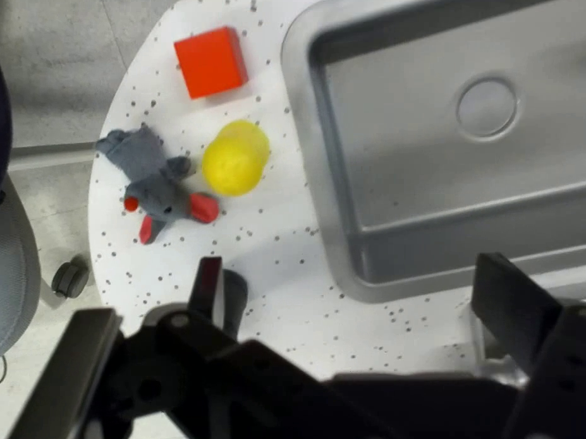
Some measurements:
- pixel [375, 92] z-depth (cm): 33.0
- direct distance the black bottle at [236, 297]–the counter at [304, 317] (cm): 5.2
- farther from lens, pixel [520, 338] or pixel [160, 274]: pixel [160, 274]
